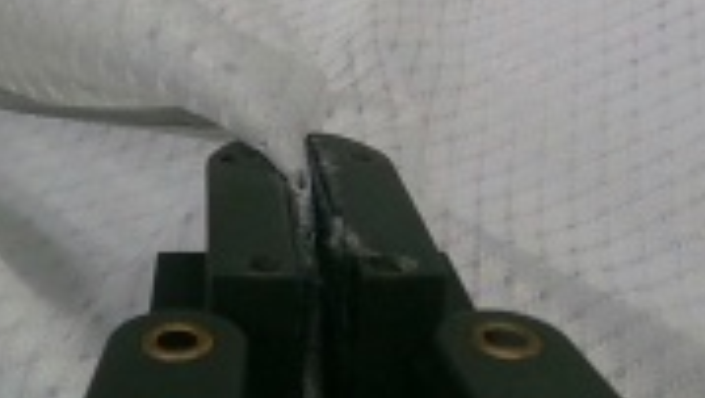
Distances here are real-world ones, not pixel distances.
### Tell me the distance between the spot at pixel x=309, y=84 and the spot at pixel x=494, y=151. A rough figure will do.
Around 4cm.

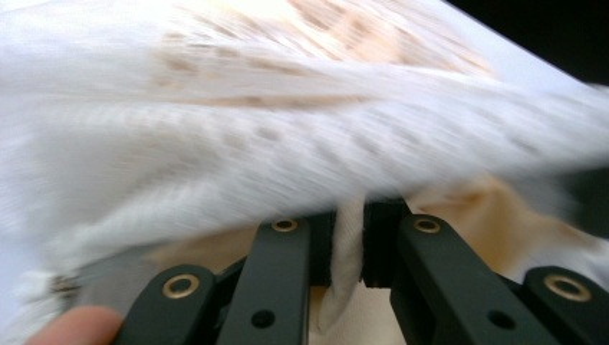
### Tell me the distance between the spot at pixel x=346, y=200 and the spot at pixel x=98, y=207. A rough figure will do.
Around 10cm.

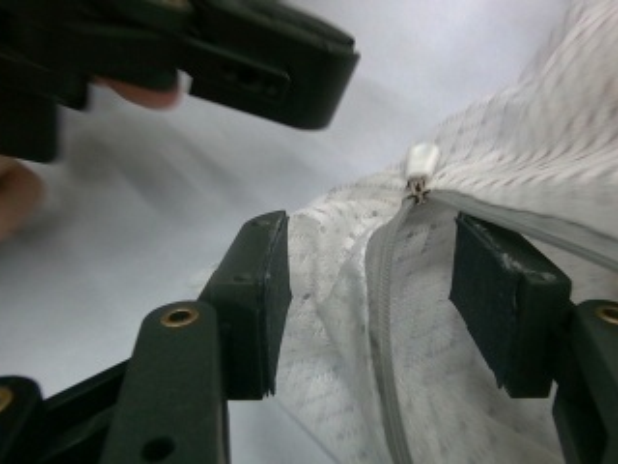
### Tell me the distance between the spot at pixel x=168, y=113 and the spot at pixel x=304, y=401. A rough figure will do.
Around 14cm.

